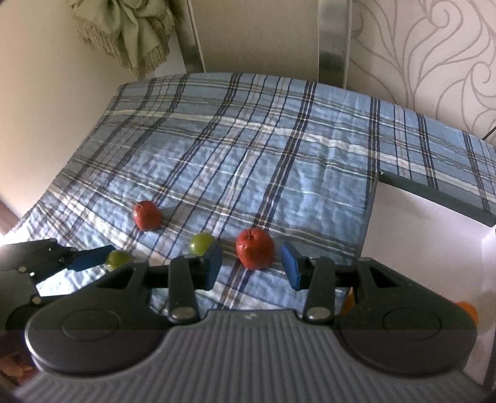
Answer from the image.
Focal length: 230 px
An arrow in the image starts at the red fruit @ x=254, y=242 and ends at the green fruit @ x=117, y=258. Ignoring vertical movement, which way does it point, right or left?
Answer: left
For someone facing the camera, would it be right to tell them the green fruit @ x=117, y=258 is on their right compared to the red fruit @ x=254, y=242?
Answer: yes
